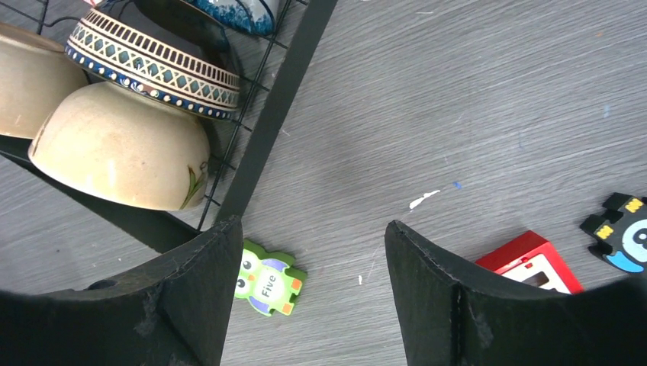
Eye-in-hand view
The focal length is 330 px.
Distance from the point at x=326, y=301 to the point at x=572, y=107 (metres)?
Close to 0.251 meters.
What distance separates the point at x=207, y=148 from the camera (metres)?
0.254 meters, roughly.
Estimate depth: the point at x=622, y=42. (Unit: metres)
About 0.230 meters from the camera.
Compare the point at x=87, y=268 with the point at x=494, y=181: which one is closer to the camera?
The point at x=494, y=181, by the look of it.
